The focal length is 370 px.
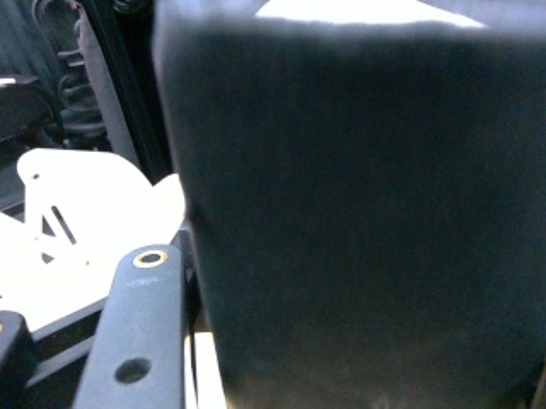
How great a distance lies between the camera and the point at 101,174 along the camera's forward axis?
13.01 inches

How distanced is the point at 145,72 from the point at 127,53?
0.314 feet

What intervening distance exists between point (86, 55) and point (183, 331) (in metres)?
1.457

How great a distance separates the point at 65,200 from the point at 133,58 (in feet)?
3.606

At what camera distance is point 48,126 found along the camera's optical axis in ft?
4.514

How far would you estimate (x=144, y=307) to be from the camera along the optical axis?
0.221ft

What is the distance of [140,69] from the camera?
1349 millimetres

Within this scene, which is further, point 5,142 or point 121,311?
point 5,142

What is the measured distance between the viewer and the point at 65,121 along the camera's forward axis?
1.728 metres

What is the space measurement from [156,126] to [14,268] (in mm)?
1170

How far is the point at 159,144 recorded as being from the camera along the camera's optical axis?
1.487 meters

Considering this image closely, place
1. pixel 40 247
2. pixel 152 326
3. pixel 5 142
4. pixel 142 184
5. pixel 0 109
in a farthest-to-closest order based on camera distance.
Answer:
pixel 5 142
pixel 0 109
pixel 40 247
pixel 142 184
pixel 152 326

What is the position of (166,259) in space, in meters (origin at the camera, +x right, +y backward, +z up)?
(-0.023, -0.082, -0.012)

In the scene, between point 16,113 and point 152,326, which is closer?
point 152,326

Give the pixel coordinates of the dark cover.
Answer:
(418, 212)

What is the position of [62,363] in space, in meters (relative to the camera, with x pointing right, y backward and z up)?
(-0.037, -0.067, -0.028)

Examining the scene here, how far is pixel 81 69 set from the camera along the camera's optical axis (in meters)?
1.649

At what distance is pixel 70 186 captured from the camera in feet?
1.199
